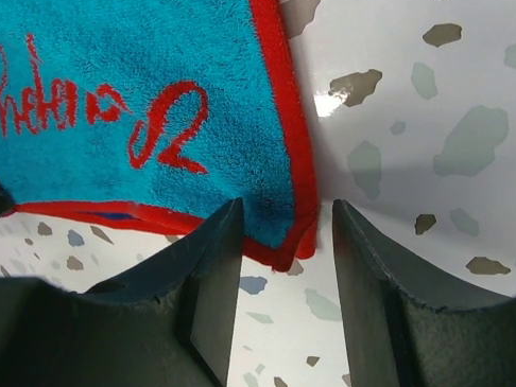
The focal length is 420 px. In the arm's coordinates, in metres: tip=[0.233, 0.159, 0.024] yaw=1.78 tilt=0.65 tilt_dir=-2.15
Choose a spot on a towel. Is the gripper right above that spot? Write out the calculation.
Towel: at (120, 90)
Where the gripper would land: (298, 199)
Error right in the image ~ -0.086 m
Error up in the image ~ 0.030 m
Image right, in the arm's axes = (cos(yaw), sin(yaw)) = (cos(1.78), sin(1.78)) = (-0.208, 0.978)
Image up, in the arm's axes = (-sin(yaw), cos(yaw)) = (-0.978, -0.208)
Move = error right * image right + error up * image up = -0.086 * (-0.208, 0.978) + 0.030 * (-0.978, -0.208) = (-0.011, -0.090) m
Goal = tip + move = (0.233, 0.159) + (-0.011, -0.090) = (0.222, 0.069) m
Length of the move = sqrt((-0.011)**2 + (-0.090)**2) = 0.091 m
Lined up (within 0.02 m)? 0.091 >= 0.02, so no
